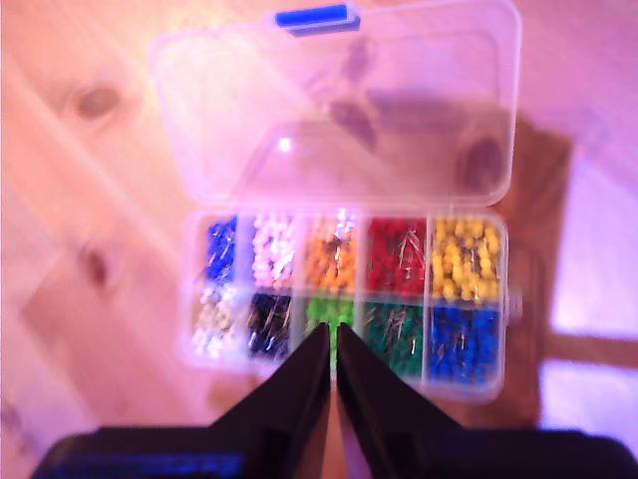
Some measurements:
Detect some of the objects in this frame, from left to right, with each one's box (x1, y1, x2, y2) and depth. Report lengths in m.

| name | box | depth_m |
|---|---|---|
| clear plastic organizer box | [152, 0, 520, 401] | 0.186 |
| yellow push pin | [443, 280, 457, 301] | 0.162 |
| yellow push pin | [452, 266, 464, 284] | 0.162 |
| yellow push pin | [454, 220, 466, 238] | 0.166 |
| yellow push pin | [471, 221, 483, 239] | 0.163 |
| yellow push pin | [477, 279, 488, 297] | 0.160 |
| yellow push pin | [487, 237, 499, 255] | 0.161 |
| yellow push pin | [487, 280, 499, 300] | 0.159 |

